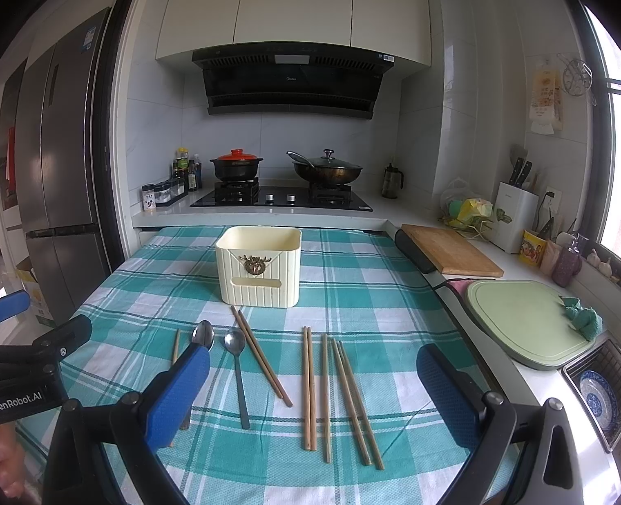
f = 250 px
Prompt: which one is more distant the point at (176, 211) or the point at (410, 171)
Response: The point at (410, 171).

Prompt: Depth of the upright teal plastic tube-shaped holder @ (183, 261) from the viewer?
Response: No upright teal plastic tube-shaped holder in view.

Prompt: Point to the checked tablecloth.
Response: (358, 281)

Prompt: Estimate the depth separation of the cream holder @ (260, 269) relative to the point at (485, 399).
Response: 39.4 centimetres.

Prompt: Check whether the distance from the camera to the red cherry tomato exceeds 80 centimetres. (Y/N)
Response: Not visible.

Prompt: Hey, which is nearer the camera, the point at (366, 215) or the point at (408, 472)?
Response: The point at (408, 472).

